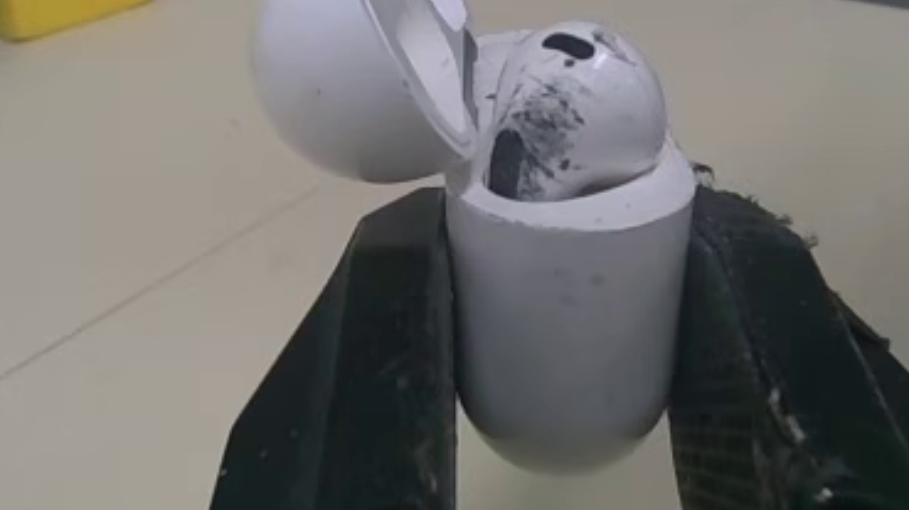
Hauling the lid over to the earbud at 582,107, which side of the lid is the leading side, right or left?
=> Right.
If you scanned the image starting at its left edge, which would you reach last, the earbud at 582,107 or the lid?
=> The earbud.
